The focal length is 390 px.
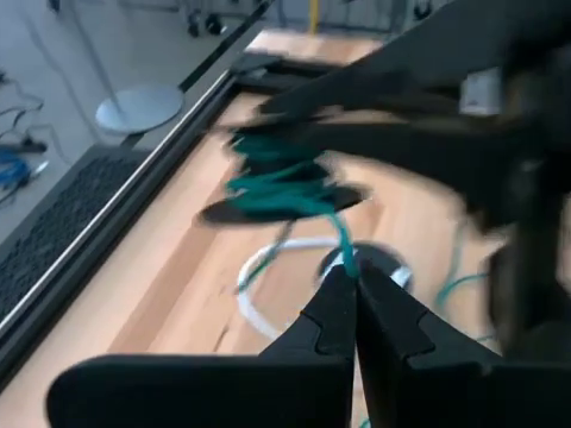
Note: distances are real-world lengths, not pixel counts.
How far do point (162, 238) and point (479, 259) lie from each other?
27.9 centimetres

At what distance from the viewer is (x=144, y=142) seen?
1709 millimetres

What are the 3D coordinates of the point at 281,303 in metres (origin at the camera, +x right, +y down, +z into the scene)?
(-0.003, 0.070, 0.302)

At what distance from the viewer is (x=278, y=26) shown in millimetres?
2398

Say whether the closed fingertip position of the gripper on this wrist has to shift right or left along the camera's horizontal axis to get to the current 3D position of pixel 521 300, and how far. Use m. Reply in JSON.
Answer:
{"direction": "right", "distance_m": 0.052}

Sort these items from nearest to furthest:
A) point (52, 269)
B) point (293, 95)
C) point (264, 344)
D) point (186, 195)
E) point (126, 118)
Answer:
point (293, 95)
point (264, 344)
point (52, 269)
point (186, 195)
point (126, 118)

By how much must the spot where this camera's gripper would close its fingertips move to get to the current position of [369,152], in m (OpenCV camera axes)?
(0.005, -0.038, 0.004)

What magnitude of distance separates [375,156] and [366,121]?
0.010m

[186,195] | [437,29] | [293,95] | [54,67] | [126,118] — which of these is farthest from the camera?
[54,67]

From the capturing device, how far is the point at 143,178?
38.9 cm

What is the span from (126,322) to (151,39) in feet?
8.084

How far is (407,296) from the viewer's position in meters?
0.080

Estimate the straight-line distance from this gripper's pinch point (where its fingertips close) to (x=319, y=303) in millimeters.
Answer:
32

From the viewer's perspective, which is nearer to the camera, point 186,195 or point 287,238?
point 287,238

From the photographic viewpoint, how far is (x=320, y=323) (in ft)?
0.229

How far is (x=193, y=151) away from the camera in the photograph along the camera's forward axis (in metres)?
0.437

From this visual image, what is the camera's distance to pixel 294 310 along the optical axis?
297mm

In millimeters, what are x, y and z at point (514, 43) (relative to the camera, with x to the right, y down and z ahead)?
(53, -40, 85)

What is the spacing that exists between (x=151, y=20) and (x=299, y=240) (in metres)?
2.720

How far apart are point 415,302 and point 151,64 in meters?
2.385

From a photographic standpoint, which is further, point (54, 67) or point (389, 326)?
point (54, 67)

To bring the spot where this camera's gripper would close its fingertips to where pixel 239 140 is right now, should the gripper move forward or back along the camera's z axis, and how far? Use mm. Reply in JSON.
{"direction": "forward", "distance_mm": 27}

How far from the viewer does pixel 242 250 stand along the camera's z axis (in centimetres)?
34.1

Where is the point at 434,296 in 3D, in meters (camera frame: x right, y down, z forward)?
(0.117, 0.065, 0.293)

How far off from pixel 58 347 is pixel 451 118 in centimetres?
31.2

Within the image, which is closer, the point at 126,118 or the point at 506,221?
the point at 506,221

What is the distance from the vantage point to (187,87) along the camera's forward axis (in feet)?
6.536
